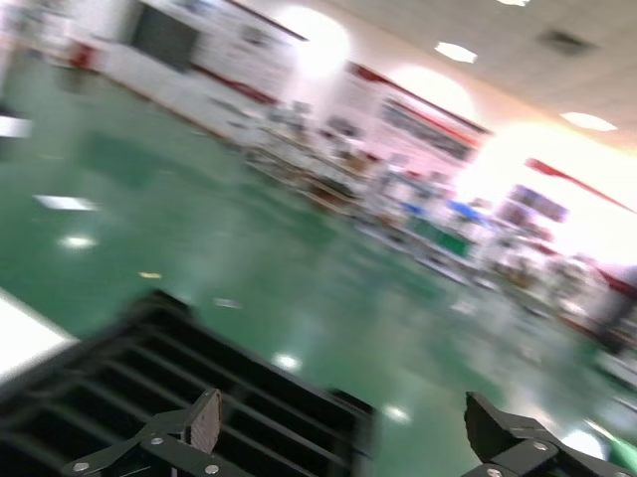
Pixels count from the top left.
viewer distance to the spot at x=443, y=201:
640 cm
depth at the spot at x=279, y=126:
657 cm
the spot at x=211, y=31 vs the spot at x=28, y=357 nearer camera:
the spot at x=28, y=357
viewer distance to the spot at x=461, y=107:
636 cm
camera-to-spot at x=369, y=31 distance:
637 cm
